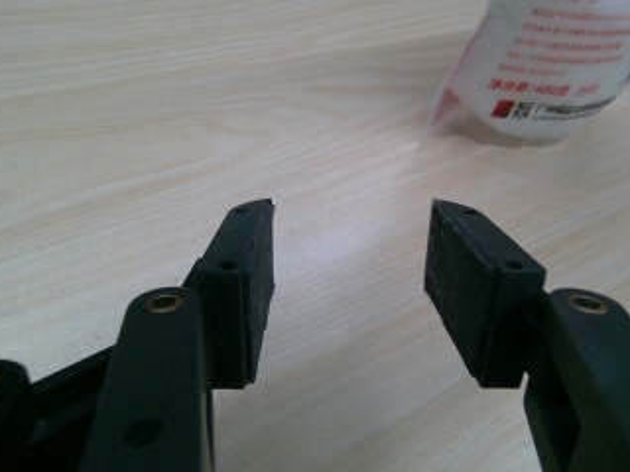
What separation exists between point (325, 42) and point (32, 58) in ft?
0.478

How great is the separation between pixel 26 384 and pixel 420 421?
0.111m

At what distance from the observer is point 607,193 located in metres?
0.206

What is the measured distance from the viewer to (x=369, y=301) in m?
0.155

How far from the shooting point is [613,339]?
0.063m

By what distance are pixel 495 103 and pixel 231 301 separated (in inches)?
6.30

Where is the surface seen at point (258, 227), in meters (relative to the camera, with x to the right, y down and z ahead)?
(-0.013, -0.002, 0.098)

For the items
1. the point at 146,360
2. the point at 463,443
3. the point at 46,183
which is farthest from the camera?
the point at 46,183

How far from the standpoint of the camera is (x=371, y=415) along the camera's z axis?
13.3 centimetres

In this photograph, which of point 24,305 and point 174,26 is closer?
point 24,305

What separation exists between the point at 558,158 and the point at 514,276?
0.563 feet

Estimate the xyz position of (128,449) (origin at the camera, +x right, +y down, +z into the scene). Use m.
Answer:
(-0.021, 0.024, 0.047)

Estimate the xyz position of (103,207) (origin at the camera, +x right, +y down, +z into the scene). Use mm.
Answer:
(-79, -11, 161)

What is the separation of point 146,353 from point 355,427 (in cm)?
8.8

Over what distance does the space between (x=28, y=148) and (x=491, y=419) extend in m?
0.198

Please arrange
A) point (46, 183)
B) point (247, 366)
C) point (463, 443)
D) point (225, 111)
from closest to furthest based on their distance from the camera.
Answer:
1. point (247, 366)
2. point (463, 443)
3. point (46, 183)
4. point (225, 111)

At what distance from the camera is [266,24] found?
0.796 ft

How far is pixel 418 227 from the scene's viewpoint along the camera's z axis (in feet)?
0.582

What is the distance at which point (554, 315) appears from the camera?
0.070m

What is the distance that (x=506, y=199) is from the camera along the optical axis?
193 millimetres

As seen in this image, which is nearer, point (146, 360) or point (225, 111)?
point (146, 360)

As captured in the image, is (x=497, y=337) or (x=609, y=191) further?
(x=609, y=191)

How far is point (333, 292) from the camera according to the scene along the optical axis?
0.509ft
